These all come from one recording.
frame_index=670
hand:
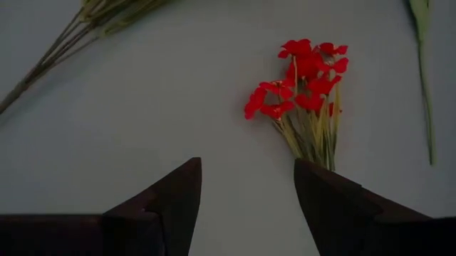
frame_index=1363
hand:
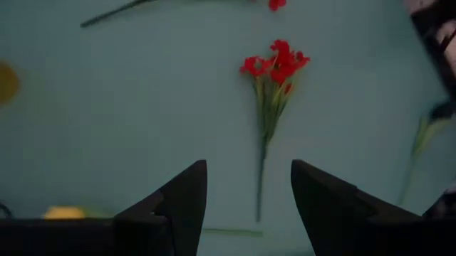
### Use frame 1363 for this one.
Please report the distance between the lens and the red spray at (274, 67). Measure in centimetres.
About 41.4 cm.

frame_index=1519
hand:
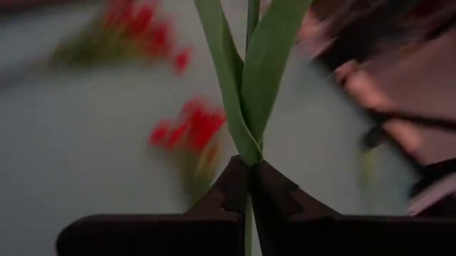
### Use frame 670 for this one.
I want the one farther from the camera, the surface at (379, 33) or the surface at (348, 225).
The surface at (379, 33).

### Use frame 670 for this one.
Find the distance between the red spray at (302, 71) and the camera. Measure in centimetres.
About 24.7 cm.

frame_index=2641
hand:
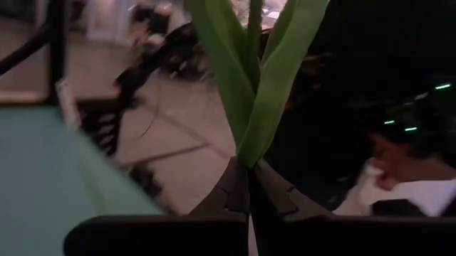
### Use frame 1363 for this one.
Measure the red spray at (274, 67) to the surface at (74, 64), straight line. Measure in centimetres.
About 32.1 cm.

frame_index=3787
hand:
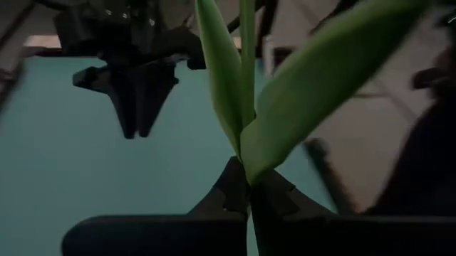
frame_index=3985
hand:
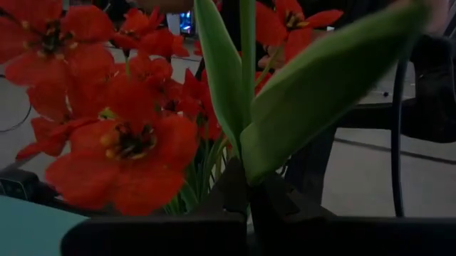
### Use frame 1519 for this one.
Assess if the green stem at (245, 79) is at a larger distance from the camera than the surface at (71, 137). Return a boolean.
False

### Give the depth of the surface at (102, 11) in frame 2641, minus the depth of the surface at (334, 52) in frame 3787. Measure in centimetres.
464.1 cm.

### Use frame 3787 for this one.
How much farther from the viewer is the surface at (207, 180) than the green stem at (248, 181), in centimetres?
About 41.7 cm.

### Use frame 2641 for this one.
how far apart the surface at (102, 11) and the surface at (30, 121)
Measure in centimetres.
About 520.1 cm.

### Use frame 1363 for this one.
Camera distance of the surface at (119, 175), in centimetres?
About 34.3 cm.

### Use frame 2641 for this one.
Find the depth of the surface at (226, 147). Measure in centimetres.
About 299.9 cm.

